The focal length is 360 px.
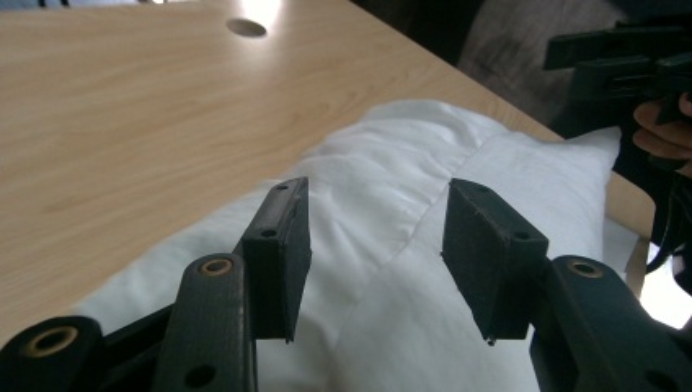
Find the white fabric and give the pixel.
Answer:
[392, 164]

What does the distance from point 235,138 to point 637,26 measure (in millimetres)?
327

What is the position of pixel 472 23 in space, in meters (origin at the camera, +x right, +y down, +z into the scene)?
(0.449, -0.614, 1.252)

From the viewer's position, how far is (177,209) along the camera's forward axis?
246 mm

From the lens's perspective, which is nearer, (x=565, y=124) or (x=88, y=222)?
(x=88, y=222)

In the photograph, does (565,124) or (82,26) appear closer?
(82,26)

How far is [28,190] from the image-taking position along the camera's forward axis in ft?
0.736

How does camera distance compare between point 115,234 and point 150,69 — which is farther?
point 150,69

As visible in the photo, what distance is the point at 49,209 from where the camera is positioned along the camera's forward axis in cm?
22.0

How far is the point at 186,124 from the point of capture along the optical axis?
0.303m

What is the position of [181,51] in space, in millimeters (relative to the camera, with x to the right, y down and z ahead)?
(-174, -154, 374)

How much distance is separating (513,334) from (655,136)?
295 mm

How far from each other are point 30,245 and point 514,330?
0.252 m

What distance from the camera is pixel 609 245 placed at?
365mm

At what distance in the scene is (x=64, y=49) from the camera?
1.065ft

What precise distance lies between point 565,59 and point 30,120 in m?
0.406

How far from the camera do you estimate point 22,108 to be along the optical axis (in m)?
0.266

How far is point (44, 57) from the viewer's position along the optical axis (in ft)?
1.016
